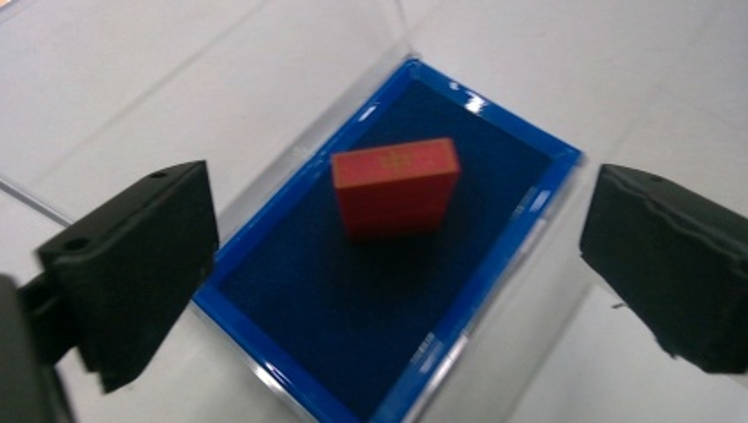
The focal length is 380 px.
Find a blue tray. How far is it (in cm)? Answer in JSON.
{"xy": [267, 256], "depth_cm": 13.5}
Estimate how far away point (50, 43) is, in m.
0.200
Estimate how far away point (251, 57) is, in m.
0.193
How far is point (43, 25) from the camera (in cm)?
20.5
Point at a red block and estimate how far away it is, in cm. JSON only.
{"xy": [397, 185], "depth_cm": 10.3}
